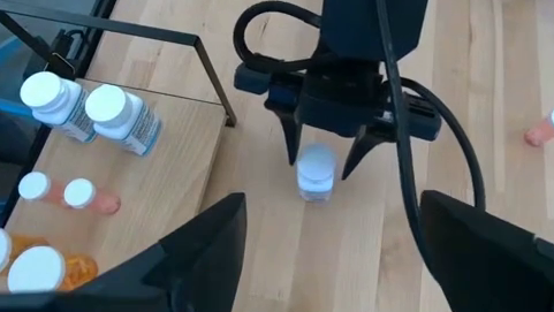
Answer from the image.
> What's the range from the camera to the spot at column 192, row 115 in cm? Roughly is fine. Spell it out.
Forty-five centimetres.
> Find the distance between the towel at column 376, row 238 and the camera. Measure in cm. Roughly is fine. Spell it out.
Can't see any towel.
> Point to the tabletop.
column 333, row 268
